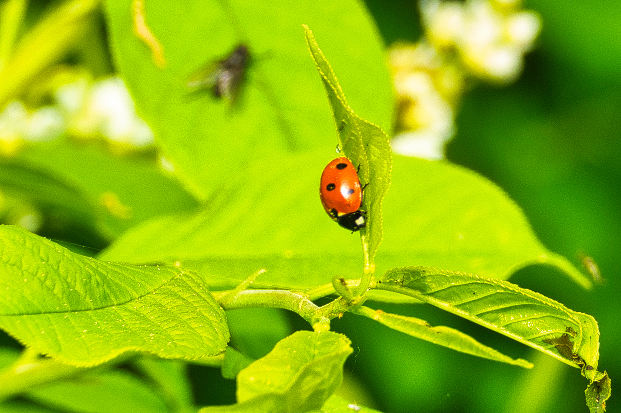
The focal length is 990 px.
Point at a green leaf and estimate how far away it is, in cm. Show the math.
Location: (324, 248)
Edge pixels: (104, 252), (577, 270)
Span in the image = sqrt((577 - 104)^2 + (270 - 252)^2) = 473 px
Real span: about 5.0 cm
Depth = focal length * real span / span in the image = 990 * 5.0 / 473 = 10.5 cm
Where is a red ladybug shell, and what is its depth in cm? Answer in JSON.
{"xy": [340, 188], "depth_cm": 8.9}
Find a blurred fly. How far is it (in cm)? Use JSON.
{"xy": [222, 75], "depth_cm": 11.5}
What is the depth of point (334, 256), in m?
0.101
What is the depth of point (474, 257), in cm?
9.9
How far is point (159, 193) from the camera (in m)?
0.135
